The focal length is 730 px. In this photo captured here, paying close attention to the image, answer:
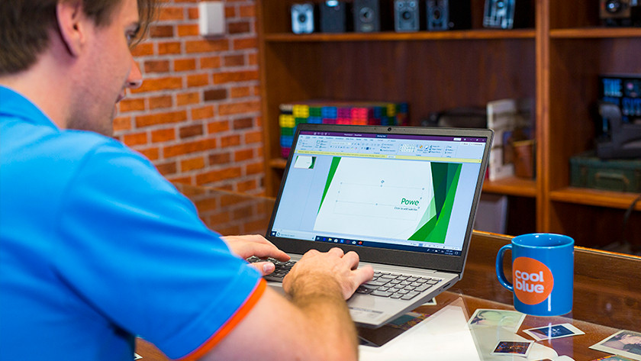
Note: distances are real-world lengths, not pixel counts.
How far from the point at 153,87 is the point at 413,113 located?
1.18 m

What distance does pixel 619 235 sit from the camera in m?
2.90

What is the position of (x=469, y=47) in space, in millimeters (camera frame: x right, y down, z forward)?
(643, -573, 3146)

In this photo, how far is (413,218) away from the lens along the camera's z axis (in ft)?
4.11

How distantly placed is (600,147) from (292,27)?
148cm

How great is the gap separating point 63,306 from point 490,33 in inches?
89.6

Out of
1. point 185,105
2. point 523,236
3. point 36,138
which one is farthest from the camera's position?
point 185,105

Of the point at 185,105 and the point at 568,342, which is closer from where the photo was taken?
the point at 568,342

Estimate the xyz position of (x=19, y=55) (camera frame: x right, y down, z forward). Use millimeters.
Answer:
(-314, -131, 762)

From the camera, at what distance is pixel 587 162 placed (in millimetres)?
2635

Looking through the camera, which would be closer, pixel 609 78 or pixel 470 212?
pixel 470 212

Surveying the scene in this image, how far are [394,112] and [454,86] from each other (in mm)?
288

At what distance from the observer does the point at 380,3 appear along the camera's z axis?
3.03 meters

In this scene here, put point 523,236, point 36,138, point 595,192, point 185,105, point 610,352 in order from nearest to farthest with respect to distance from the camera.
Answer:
point 36,138
point 610,352
point 523,236
point 595,192
point 185,105

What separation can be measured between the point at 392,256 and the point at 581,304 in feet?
1.02

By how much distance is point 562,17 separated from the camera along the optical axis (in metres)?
2.58

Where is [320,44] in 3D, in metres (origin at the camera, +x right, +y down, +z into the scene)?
(0.00, -0.67, 3.62)

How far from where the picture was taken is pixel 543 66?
2.57 meters

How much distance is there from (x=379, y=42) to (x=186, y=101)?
953 millimetres

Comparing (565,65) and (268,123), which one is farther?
(268,123)

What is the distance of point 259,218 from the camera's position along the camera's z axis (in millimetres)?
1686

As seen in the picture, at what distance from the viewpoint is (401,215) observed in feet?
4.15

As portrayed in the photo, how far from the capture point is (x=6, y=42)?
2.48 ft
